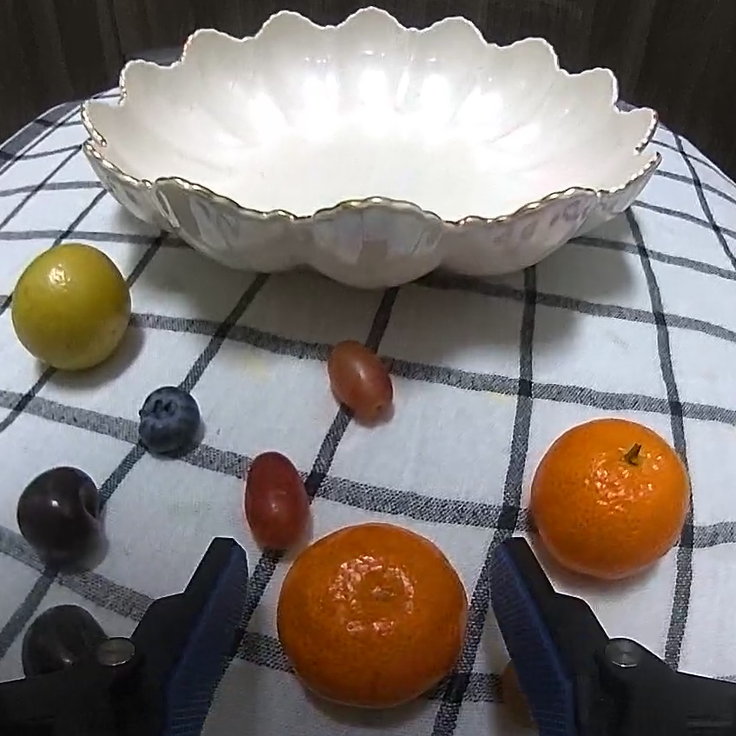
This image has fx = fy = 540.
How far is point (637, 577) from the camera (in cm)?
14.1
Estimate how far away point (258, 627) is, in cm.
13.4
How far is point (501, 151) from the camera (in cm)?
29.1
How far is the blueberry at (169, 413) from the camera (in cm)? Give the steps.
Actual size ≈ 2.3 cm
Edges: (169, 386), (169, 456)
Size in the image = 456 − 386 = 70 px
Distance from the camera = focal length × actual size ÷ size in the image = 540 × 2.3 ÷ 70 = 17.7 cm
